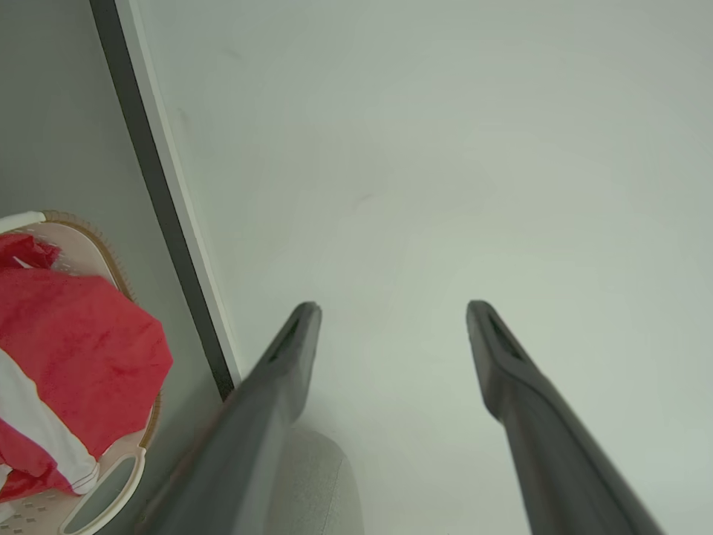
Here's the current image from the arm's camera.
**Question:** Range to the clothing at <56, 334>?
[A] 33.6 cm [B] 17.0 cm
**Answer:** A

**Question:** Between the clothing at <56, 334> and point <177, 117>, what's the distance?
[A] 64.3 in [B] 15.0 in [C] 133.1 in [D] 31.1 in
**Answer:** B

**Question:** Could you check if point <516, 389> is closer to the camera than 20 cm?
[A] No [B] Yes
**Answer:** B

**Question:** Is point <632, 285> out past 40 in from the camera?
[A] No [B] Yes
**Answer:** A

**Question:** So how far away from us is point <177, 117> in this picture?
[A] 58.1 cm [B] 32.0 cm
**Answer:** A

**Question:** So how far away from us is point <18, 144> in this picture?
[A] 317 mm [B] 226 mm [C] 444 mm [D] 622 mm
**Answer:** C

